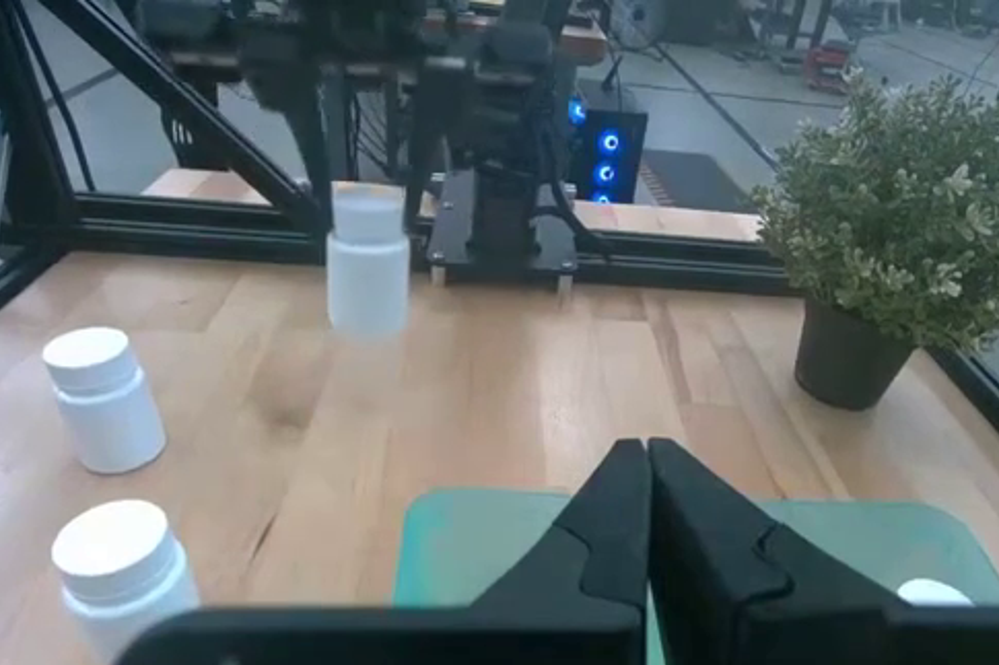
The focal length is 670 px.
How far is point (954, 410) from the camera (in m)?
0.506
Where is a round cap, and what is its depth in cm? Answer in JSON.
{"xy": [116, 544], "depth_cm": 24.1}
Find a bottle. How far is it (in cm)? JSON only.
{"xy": [101, 390], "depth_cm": 32.7}
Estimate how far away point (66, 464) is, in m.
0.357
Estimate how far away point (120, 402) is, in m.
0.335
